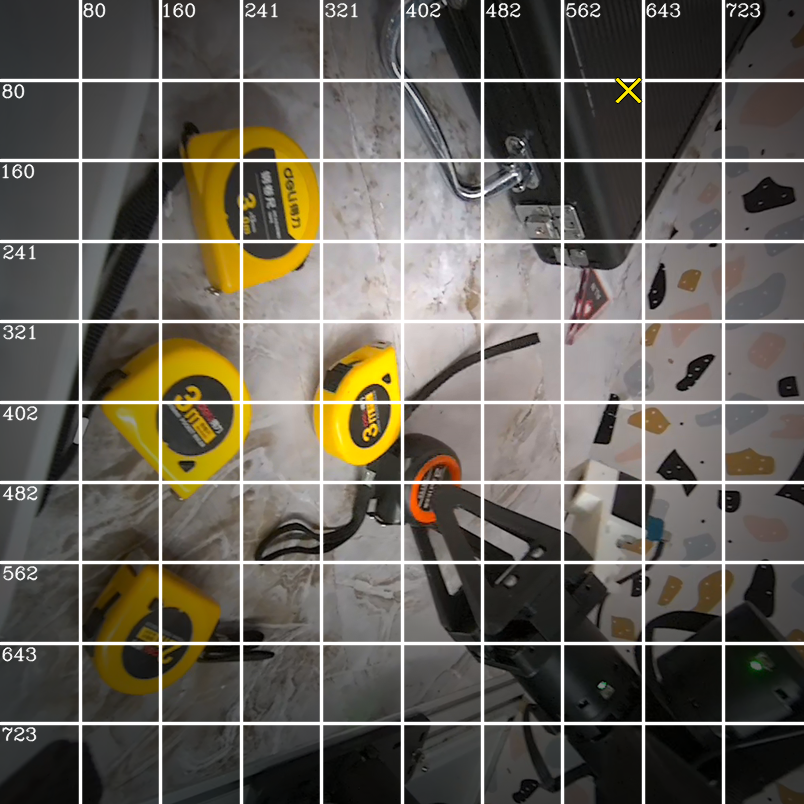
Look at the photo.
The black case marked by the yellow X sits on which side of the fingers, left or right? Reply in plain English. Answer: Should be right.
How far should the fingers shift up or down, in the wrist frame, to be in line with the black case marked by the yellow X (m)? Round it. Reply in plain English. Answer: Move 0.13 m up.
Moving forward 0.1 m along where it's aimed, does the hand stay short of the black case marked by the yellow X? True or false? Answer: True.
